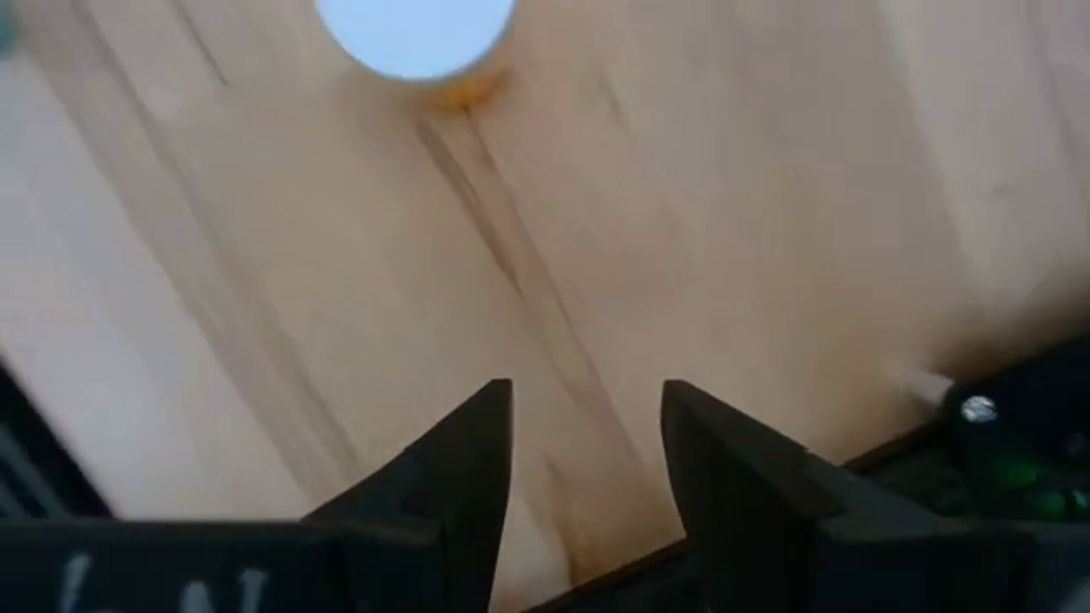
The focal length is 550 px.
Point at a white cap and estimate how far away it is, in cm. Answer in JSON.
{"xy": [418, 40], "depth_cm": 11.7}
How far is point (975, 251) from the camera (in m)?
0.201
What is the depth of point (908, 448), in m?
0.209
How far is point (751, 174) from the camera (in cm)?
19.2
